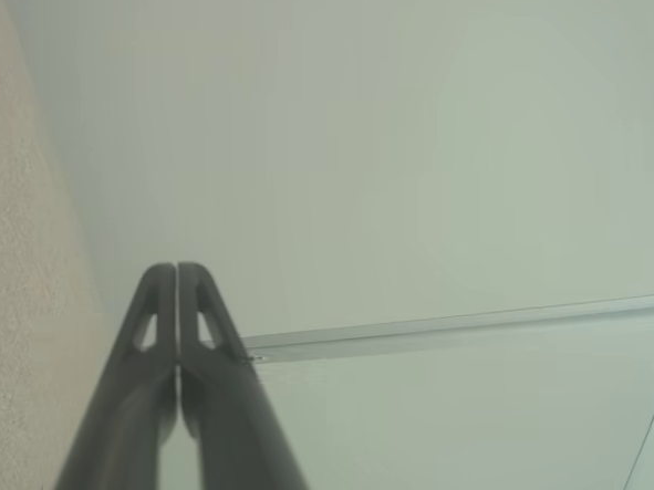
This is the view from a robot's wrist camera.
Estimate how far from the lens pixel (121, 100) is. In cm, please. About 65.9 centimetres.
Which of pixel (59, 32) and pixel (315, 232) is at the greater distance from the camera? Pixel (315, 232).
whether pixel (82, 170) is farther from the viewer than pixel (580, 250)
Answer yes or no. No.
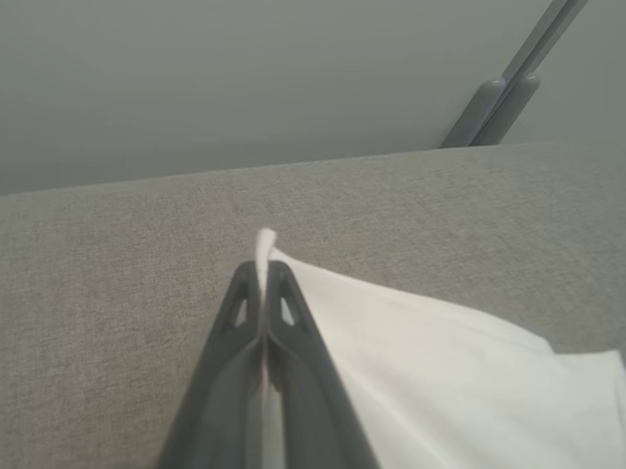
Estimate how far from the lens pixel (492, 184) is. In cm, please. About 24.0 centimetres.
Which of pixel (68, 251) and pixel (370, 218) is at the greater distance from the camera? Pixel (370, 218).
whether pixel (209, 275) is farther from the viewer than pixel (400, 205)
Answer yes or no. No.
